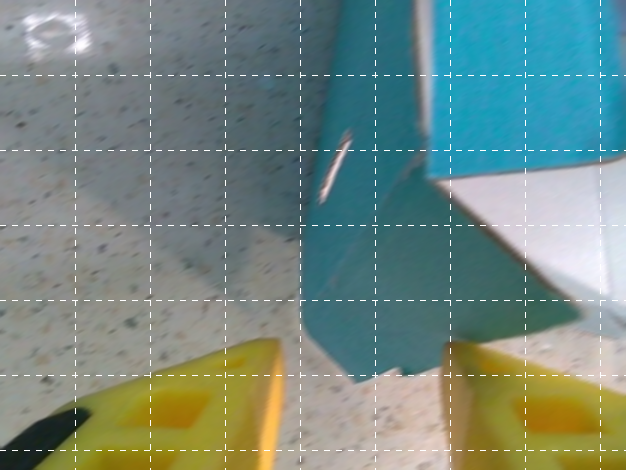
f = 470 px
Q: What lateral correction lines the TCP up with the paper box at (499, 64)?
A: Right: 0.018 m.
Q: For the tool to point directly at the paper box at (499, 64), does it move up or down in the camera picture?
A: Up.
